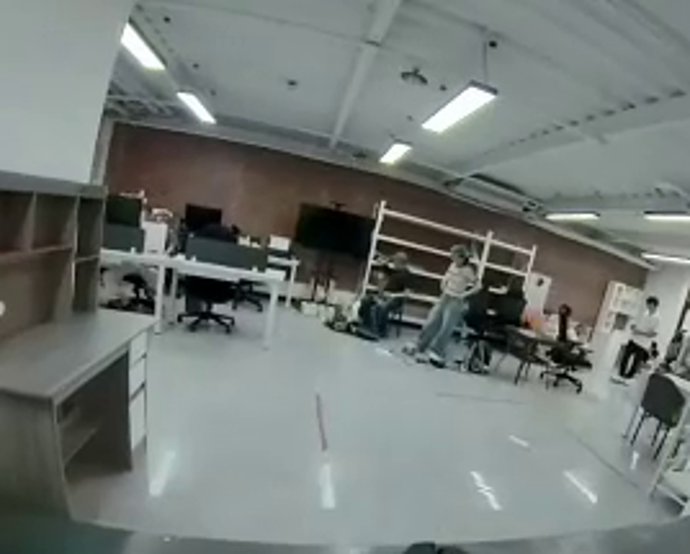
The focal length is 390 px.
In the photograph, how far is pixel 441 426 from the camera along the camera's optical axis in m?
2.80

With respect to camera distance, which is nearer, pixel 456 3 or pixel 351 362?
pixel 456 3

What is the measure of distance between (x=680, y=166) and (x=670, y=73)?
1.59 m

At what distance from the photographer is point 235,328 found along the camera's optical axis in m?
4.50

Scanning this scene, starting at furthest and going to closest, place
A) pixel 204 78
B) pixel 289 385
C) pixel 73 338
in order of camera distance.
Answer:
1. pixel 204 78
2. pixel 289 385
3. pixel 73 338

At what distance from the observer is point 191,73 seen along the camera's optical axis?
14.266 feet

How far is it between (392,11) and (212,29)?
1.81m

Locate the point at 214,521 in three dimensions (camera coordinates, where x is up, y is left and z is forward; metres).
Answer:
(-1.013, 0.605, 1.466)

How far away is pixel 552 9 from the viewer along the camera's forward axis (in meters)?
1.90

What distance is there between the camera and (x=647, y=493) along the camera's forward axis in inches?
78.30

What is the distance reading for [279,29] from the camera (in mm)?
3054

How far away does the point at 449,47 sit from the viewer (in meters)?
2.73

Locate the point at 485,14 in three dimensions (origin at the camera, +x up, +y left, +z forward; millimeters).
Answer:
(1688, -786, 2194)

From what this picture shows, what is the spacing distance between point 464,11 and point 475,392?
3.34 meters

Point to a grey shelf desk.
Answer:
[47,351]

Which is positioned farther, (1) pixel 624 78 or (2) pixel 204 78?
(2) pixel 204 78

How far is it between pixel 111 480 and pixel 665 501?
3.54 m

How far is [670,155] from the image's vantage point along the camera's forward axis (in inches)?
113.15
